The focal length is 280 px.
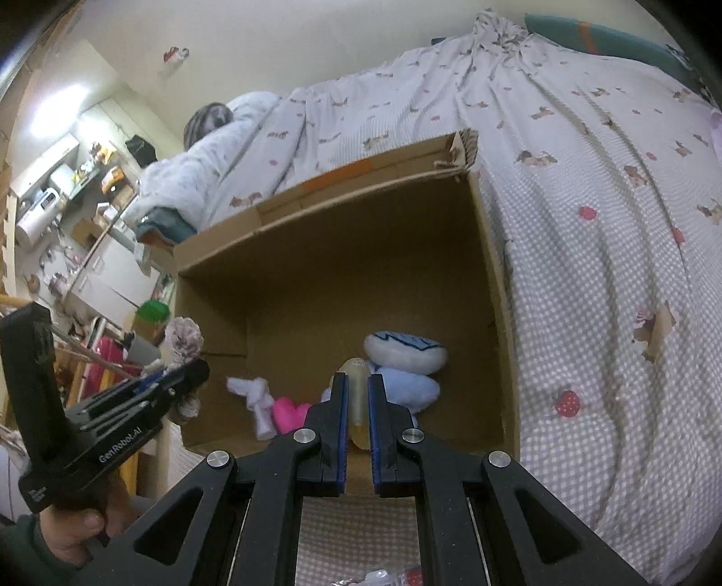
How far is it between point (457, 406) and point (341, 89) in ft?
3.608

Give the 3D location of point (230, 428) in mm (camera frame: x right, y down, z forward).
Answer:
(-144, 131, 270)

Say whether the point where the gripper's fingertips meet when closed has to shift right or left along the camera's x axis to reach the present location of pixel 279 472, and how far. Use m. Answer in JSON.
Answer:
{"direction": "left", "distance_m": 0.022}

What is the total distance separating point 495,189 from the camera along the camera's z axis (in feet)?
0.934

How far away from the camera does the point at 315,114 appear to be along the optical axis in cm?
75.0

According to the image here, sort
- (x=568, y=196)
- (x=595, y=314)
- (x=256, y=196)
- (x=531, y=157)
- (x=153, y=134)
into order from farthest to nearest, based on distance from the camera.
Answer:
(x=153, y=134)
(x=256, y=196)
(x=531, y=157)
(x=568, y=196)
(x=595, y=314)

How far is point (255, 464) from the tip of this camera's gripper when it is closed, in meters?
0.068

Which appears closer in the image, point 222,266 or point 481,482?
point 481,482

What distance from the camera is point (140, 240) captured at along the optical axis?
465 mm

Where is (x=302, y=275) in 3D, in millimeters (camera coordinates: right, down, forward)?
(-60, -40, 292)

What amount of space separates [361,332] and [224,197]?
547mm

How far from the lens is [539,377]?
0.611 feet

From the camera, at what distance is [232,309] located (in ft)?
1.013

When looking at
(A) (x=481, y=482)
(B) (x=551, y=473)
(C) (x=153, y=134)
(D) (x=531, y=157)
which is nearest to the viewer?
(A) (x=481, y=482)

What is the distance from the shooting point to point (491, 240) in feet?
0.426

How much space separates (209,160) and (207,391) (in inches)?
26.99

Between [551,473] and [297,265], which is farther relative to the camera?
[297,265]

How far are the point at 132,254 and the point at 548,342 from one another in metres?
3.084

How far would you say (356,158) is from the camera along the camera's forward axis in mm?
512

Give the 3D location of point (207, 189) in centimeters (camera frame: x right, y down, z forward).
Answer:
(-39.8, -32.4, 59.8)

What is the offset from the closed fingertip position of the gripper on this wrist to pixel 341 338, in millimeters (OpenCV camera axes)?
(-18, -11, 139)

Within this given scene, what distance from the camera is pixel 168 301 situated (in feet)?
6.354

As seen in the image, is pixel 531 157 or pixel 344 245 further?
pixel 531 157

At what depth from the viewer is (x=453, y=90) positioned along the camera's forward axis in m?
0.553

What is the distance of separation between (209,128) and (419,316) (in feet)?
3.375

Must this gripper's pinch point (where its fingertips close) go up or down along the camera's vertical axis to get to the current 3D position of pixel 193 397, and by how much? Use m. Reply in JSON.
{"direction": "down", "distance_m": 0.028}

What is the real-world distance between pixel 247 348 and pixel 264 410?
8.8cm
